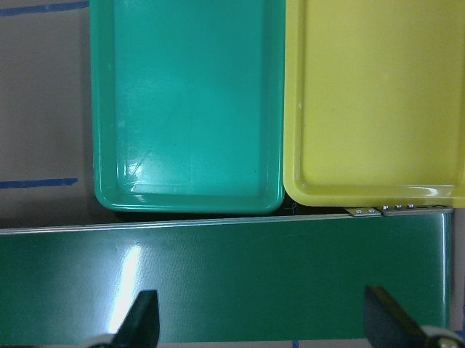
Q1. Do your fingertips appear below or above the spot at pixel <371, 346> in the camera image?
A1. In the camera image, the fingertips are above the spot at pixel <371, 346>.

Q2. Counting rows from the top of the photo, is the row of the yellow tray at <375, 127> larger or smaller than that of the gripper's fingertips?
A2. The row number is smaller for the yellow tray at <375, 127>.

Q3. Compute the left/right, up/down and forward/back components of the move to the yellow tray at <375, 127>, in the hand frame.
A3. The yellow tray at <375, 127> is 17.3 cm right, 8.7 cm up and 29.7 cm forward.

